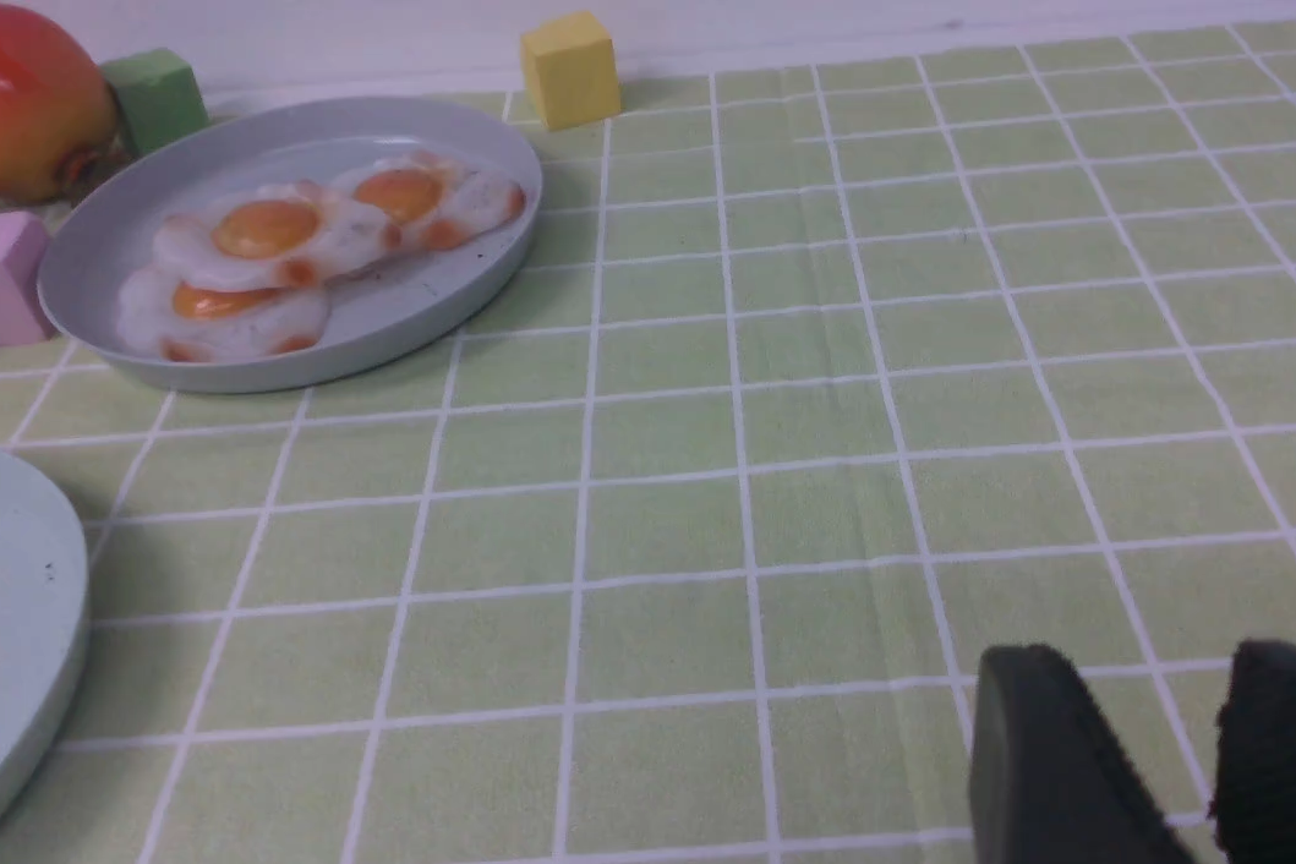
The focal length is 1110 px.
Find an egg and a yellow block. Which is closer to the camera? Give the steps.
Egg: at (277, 236), depth ≈ 40.6 cm
Yellow block: at (564, 50), depth ≈ 47.4 cm
Compare the depths: 40.6 < 47.4
Answer: egg
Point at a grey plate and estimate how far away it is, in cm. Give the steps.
Location: (402, 307)
Edge pixels: (43, 305), (540, 189)
Size in pixels = sqrt((540 - 43)^2 + (305 - 189)^2) = 510 px
Physical size ≈ 18.2 cm
Depth = focal length * physical size / size in pixels = 1110 * 18.2 / 510 = 39.6 cm
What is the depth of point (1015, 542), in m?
0.30
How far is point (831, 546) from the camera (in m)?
0.31
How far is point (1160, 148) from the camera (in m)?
0.44
